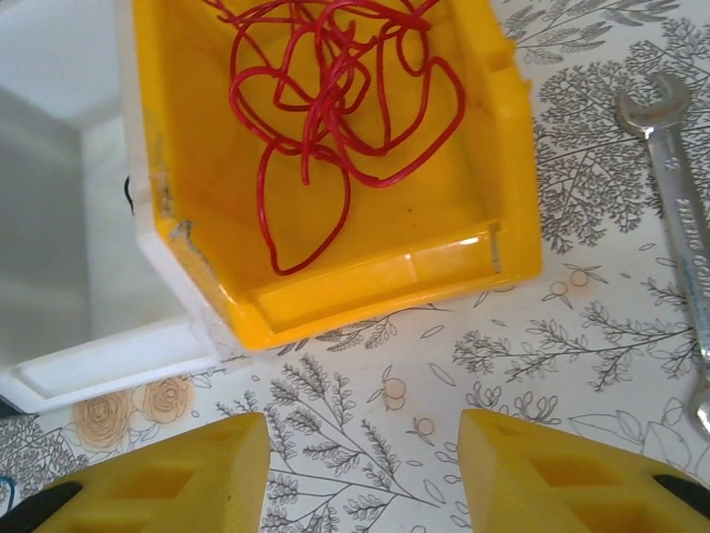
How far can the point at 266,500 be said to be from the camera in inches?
7.77

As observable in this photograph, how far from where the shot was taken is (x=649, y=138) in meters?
0.177

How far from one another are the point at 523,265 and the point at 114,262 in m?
0.218

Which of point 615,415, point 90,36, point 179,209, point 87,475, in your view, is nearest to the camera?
point 87,475

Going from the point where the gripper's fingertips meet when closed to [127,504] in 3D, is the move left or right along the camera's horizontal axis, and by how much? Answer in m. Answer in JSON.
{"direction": "left", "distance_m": 0.033}

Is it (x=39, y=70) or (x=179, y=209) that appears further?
(x=39, y=70)

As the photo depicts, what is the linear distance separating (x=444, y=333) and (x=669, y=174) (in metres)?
0.111

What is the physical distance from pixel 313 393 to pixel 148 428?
94mm

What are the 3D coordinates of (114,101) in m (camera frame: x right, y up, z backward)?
(-0.146, 0.099, -0.258)

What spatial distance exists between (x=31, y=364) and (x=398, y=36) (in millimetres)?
216

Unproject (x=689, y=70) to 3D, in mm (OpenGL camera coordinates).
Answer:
(140, 83, -181)

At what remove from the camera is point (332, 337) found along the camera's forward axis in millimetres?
203

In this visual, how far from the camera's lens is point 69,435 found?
235 mm

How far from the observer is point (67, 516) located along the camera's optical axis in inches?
2.24

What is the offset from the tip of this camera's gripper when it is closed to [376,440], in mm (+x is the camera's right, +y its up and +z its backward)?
(7, -40, -95)

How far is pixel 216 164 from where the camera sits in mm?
179

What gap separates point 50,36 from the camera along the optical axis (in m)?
0.208

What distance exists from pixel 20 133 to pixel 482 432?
280 millimetres

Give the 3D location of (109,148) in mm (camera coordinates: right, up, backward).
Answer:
(-154, 73, -265)

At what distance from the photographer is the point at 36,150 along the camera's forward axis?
241 mm

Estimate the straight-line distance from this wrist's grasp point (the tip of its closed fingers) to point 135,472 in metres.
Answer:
0.044

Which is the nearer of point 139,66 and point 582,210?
point 139,66

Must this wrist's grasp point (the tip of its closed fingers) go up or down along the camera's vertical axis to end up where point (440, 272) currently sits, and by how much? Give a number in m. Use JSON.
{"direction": "up", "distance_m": 0.033}

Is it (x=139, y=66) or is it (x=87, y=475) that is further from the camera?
(x=139, y=66)

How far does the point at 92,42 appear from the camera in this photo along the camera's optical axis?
21.6 centimetres

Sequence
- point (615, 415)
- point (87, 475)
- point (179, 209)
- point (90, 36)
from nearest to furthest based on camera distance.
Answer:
point (87, 475) < point (179, 209) < point (615, 415) < point (90, 36)

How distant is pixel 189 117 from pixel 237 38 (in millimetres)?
77
